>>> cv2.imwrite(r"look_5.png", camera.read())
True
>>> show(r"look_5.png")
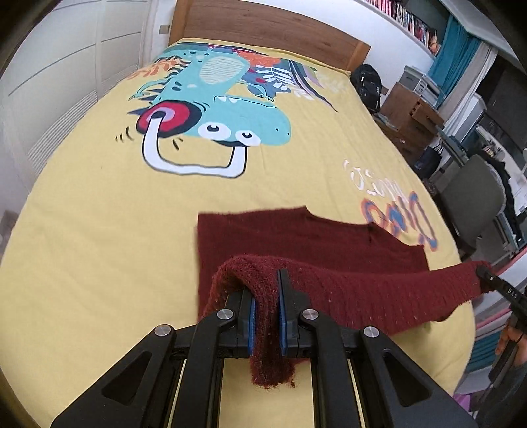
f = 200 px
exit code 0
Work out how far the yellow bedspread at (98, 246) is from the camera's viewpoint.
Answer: 248 millimetres
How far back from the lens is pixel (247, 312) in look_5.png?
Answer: 82 millimetres
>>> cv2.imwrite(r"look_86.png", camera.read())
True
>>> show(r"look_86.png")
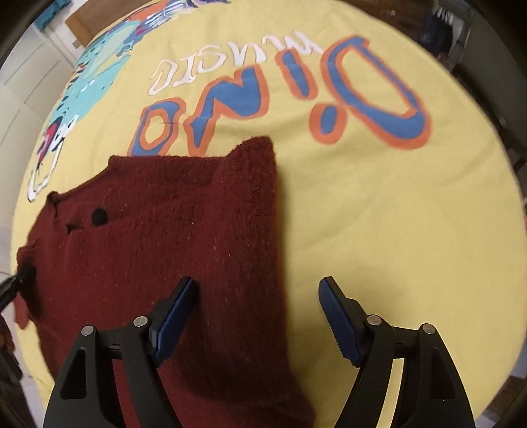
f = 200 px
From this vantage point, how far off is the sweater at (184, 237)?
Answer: 140 millimetres
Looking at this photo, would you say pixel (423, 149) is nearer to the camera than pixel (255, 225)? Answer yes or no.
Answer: no
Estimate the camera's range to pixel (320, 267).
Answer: 137 millimetres
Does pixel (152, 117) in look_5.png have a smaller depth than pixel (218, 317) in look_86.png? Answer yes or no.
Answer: no
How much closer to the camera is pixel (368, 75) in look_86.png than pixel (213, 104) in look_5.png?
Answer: 390 millimetres
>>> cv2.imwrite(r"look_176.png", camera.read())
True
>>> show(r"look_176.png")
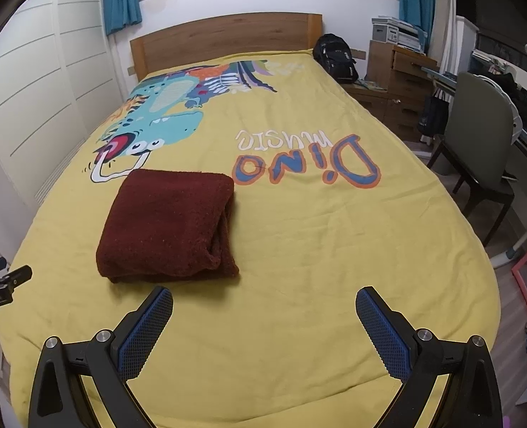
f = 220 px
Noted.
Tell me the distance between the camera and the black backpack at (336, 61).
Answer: 1316 millimetres
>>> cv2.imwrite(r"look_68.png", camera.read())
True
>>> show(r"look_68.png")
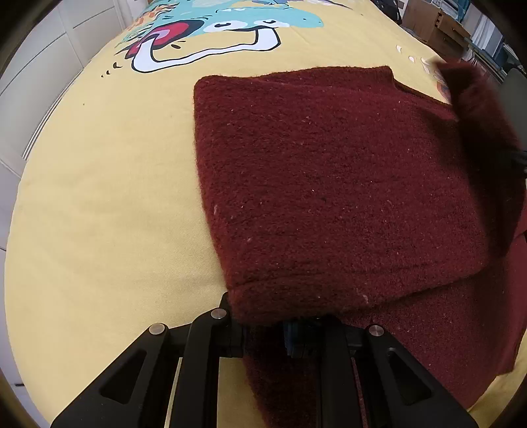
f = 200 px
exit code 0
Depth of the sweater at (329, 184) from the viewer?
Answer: 117 millimetres
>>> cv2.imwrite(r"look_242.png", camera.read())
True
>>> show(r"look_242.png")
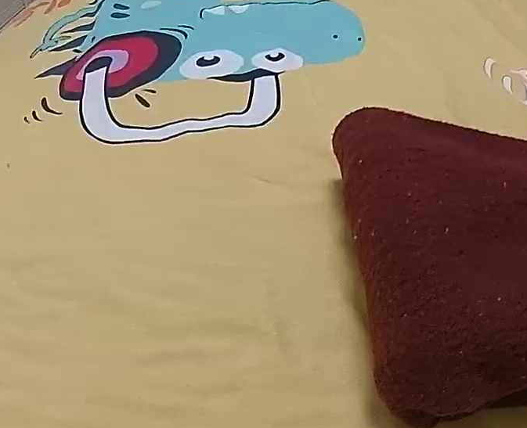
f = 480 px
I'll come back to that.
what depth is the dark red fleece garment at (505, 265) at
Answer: 268 millimetres
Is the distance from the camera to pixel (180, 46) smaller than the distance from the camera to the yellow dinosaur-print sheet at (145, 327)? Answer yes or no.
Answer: no
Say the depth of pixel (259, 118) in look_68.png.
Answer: 126 millimetres
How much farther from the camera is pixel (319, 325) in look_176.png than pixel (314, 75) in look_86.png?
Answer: 94 millimetres
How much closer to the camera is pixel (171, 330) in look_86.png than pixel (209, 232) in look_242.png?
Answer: 334 millimetres
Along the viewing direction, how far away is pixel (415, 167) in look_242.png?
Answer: 320 millimetres
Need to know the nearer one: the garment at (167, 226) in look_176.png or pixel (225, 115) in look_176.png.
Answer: the garment at (167, 226) in look_176.png
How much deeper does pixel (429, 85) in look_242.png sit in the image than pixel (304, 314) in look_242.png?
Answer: 218 millimetres
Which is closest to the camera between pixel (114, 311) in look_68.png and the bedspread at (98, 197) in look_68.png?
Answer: pixel (114, 311) in look_68.png
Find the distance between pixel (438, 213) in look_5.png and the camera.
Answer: 640 millimetres
